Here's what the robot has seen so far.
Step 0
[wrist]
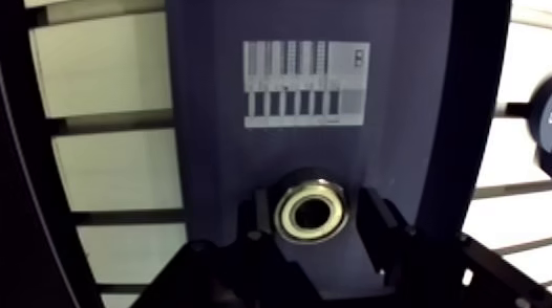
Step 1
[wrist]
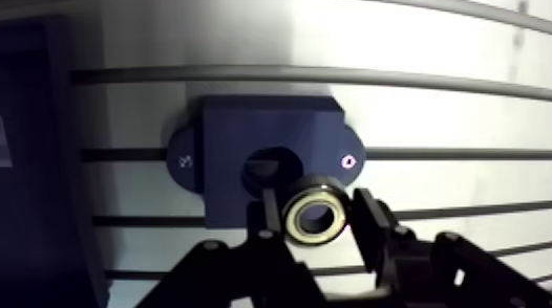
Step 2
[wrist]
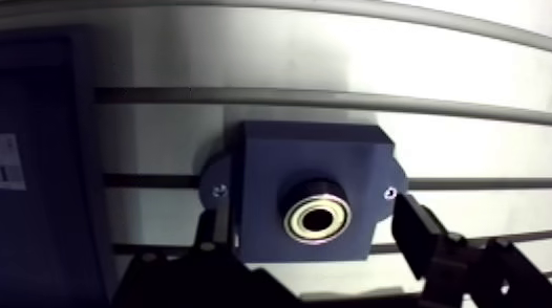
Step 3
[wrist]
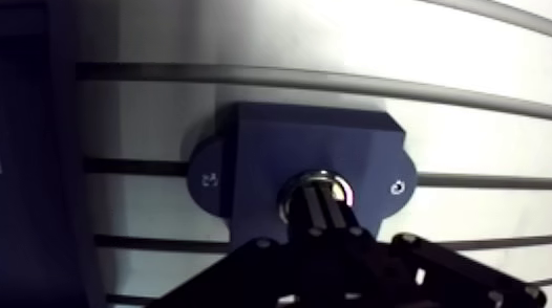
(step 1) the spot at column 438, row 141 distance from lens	256 mm.
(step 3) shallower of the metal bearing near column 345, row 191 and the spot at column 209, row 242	The metal bearing near column 345, row 191.
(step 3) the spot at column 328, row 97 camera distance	188 mm.
